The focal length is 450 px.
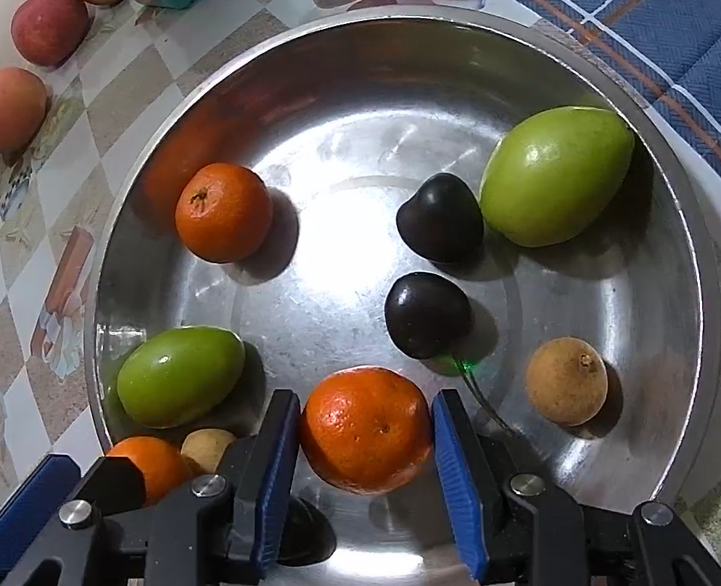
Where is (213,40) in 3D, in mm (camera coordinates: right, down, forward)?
(-85, -146, 217)

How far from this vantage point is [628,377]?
0.124m

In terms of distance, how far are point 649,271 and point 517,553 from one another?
0.321ft

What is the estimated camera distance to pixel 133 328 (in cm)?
17.9

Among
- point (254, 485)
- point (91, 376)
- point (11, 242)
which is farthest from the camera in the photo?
point (11, 242)

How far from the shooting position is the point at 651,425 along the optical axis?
4.26 inches

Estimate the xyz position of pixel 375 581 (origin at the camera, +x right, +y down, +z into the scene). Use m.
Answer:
(0.005, 0.105, 0.138)

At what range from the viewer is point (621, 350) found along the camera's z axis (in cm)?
12.8

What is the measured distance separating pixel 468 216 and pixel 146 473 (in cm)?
13.6

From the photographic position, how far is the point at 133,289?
0.180 meters

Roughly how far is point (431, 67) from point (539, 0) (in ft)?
0.236

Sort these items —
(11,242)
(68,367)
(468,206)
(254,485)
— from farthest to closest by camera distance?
(11,242) → (68,367) → (468,206) → (254,485)

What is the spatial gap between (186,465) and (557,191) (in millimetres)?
153

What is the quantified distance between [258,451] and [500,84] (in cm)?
14.1

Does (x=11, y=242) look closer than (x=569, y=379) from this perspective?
No

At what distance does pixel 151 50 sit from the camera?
0.238m

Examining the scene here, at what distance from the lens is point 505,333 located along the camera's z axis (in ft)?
0.478

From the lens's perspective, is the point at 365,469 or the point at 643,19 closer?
the point at 365,469

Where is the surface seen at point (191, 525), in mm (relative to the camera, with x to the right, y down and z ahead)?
(-30, 41, 67)

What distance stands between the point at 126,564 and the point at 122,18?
365mm

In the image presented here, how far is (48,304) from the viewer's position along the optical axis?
0.760 ft

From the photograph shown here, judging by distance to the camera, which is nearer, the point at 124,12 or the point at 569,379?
the point at 569,379

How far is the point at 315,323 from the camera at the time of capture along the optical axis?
169 millimetres
